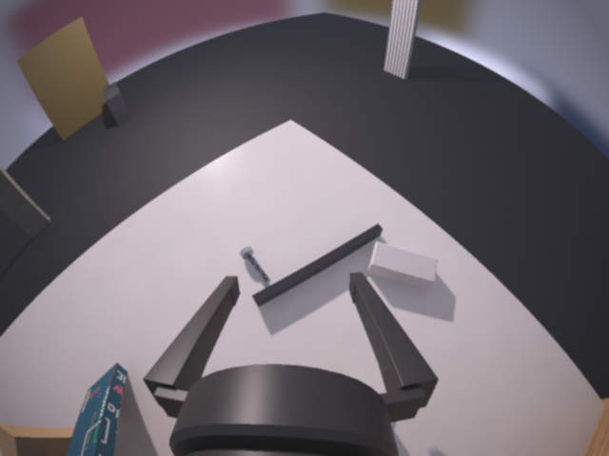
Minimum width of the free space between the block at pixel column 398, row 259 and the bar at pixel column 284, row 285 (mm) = 9
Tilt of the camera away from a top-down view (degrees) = 33
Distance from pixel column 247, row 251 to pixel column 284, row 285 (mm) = 56
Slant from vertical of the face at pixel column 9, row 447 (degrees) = 90
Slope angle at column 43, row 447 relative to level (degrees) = 90
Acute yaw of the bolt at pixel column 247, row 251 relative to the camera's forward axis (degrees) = 36
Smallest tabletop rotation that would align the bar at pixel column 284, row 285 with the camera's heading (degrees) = 61
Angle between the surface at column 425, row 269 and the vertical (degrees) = 90
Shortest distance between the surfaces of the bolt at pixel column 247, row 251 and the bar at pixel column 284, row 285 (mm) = 7
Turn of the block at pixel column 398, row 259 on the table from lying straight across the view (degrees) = 20
